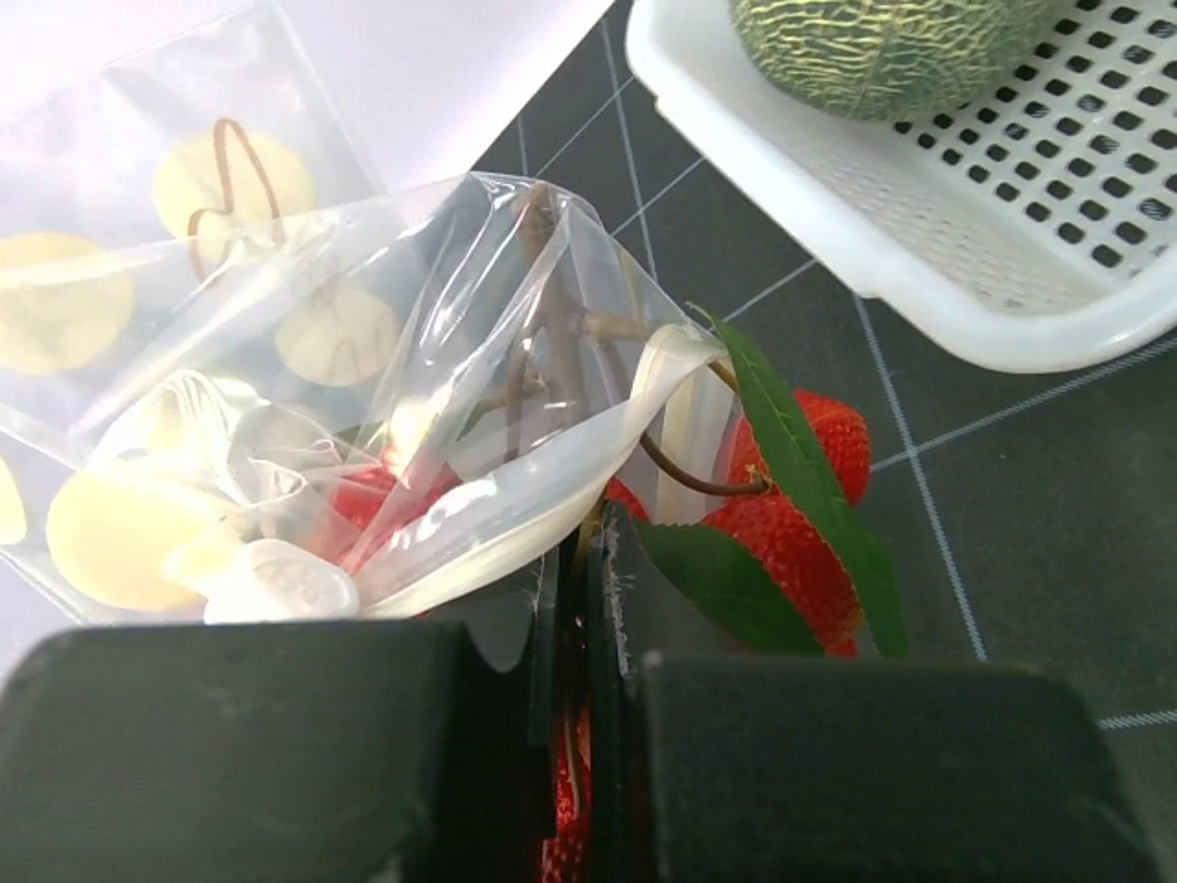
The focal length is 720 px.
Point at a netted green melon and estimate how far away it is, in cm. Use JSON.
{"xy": [859, 59], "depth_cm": 23.5}
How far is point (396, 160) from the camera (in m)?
0.65
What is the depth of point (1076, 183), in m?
0.26
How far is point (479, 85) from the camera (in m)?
0.59
